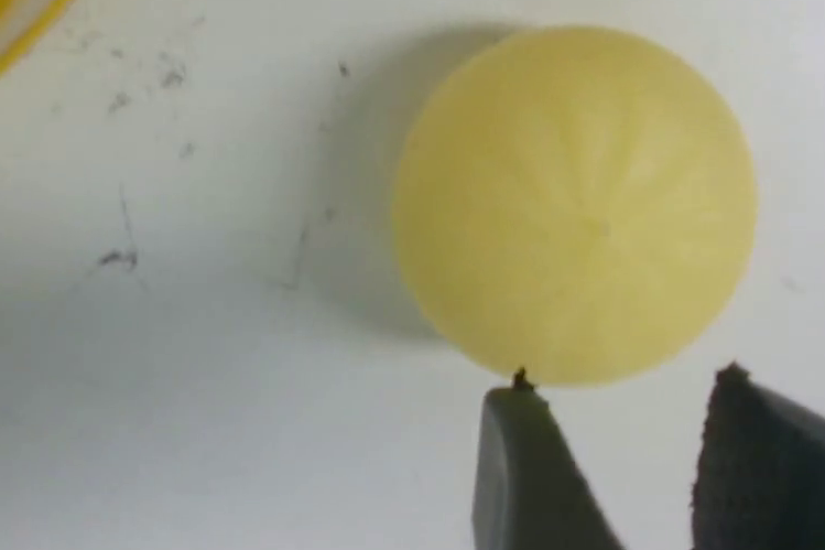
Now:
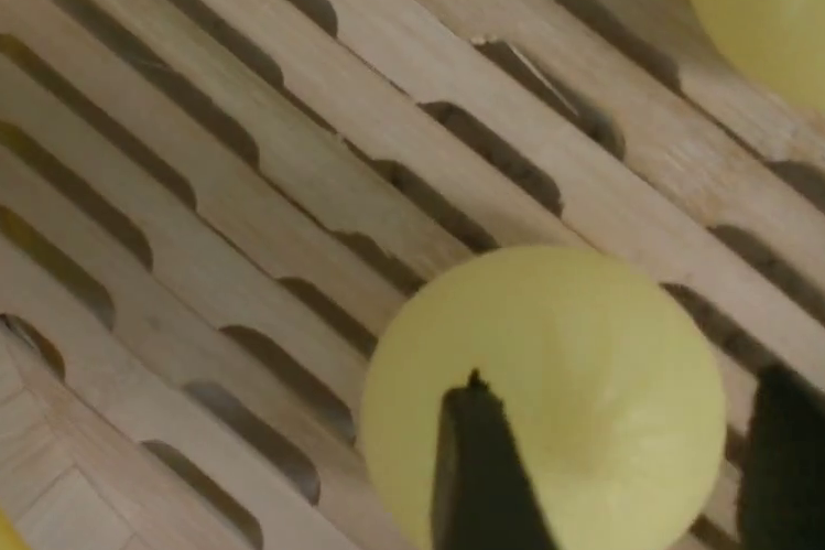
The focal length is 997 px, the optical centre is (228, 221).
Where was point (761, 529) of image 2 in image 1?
on the gripper
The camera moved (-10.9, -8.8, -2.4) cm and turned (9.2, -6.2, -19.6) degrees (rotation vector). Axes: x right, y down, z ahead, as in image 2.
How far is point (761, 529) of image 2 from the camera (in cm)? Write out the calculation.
In image 1: it moves with the camera, so can't triangulate
Depth ≈ 10.4 cm
